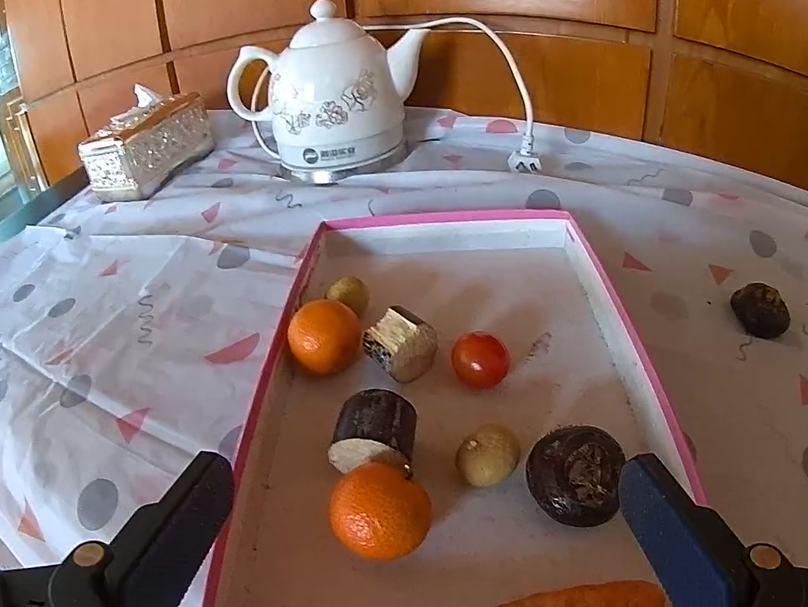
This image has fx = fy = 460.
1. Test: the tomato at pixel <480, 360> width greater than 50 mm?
no
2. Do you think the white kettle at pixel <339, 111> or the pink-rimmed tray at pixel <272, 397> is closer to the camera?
Going with the pink-rimmed tray.
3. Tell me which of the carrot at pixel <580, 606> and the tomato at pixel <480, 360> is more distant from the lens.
I think the tomato.
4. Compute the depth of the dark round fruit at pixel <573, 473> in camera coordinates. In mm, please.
The camera is 171 mm from the dark round fruit at pixel <573, 473>.
